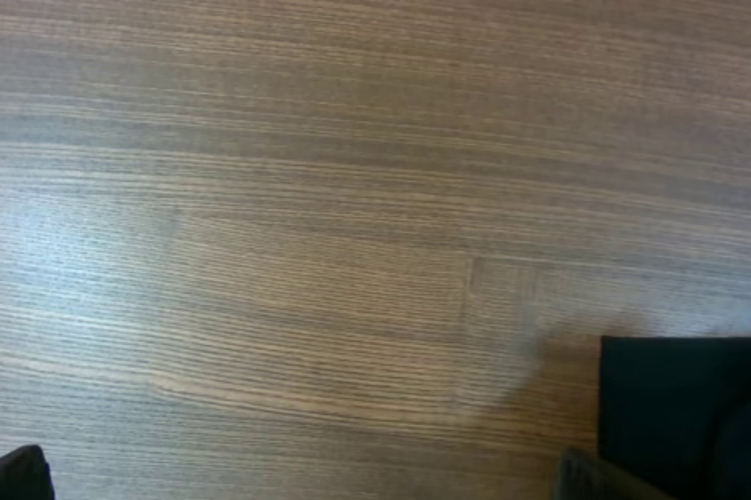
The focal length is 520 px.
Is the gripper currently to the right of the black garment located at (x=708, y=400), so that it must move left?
no
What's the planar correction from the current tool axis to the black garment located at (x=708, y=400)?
21.6 cm right / 10.2 cm down
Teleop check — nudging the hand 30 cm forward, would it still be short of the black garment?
no
